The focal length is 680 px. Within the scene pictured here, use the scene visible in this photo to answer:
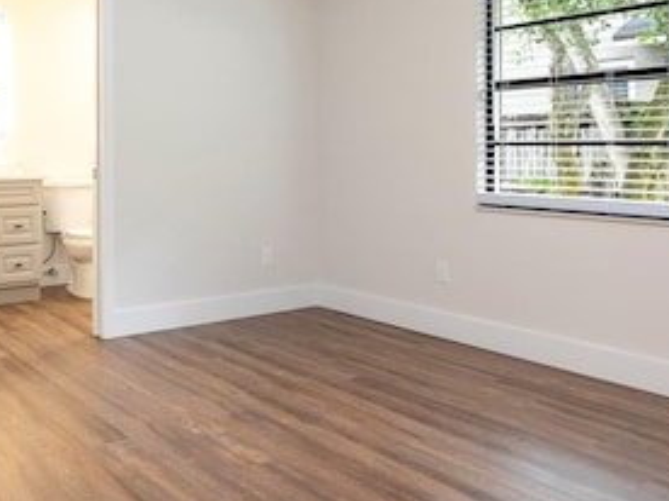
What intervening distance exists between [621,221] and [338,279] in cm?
186

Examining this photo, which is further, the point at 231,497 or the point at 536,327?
the point at 536,327

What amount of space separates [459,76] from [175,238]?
191 centimetres

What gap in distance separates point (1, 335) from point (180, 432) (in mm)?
1758

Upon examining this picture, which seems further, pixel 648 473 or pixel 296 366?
pixel 296 366

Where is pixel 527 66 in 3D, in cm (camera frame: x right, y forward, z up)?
(98, 389, 100)

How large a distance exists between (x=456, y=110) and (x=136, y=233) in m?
1.98

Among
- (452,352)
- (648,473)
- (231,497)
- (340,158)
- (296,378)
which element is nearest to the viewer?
(231,497)

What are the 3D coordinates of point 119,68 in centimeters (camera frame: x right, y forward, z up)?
(-125, 376, 106)

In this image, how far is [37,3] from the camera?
16.5ft

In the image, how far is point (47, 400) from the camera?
2891mm

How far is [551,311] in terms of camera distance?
153 inches

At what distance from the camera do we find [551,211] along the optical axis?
3.84 metres

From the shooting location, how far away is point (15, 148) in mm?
5183

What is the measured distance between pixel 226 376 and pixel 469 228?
1638 millimetres

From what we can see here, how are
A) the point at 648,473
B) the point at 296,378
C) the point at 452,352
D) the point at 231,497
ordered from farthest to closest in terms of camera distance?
the point at 452,352 > the point at 296,378 > the point at 648,473 > the point at 231,497

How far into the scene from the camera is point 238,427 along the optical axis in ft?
9.19

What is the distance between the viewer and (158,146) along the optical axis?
4020mm

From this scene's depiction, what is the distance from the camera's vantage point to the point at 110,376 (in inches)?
129

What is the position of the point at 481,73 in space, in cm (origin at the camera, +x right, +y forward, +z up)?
(77, 400, 100)

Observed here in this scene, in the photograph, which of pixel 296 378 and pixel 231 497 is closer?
pixel 231 497

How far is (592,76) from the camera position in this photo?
12.0 feet

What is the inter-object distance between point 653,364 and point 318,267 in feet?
6.87
